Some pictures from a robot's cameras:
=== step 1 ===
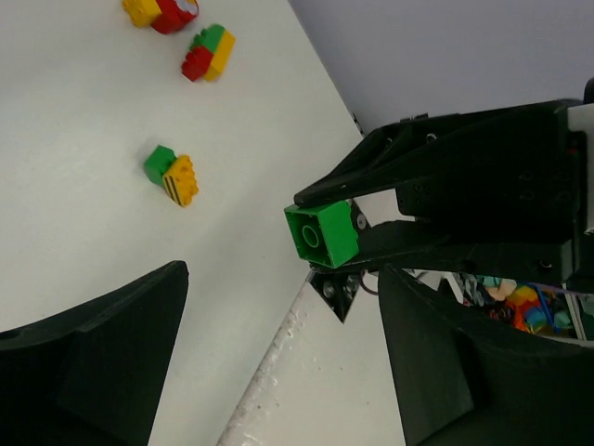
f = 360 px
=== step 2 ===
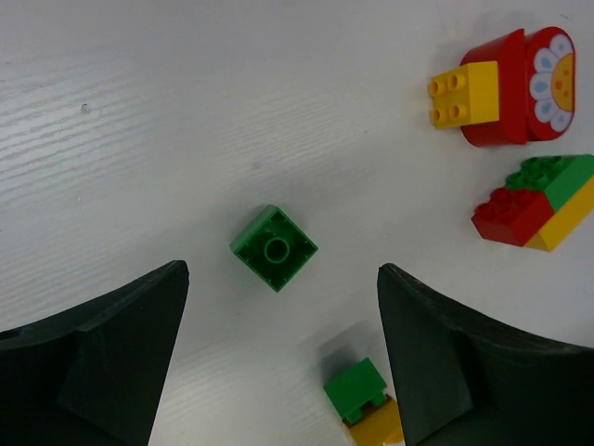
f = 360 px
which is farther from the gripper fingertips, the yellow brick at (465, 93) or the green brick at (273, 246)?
the yellow brick
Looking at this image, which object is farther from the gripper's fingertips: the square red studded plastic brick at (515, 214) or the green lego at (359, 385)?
the square red studded plastic brick
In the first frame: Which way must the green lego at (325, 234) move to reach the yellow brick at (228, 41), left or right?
left
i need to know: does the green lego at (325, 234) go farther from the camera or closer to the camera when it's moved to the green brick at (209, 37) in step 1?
farther
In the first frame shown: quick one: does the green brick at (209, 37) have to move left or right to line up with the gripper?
right
